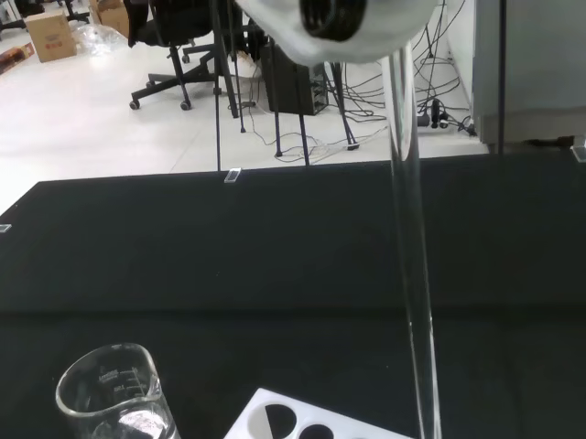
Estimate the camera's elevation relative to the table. 375 millimetres
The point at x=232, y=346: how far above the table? 0 millimetres
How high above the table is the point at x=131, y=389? 50 millimetres
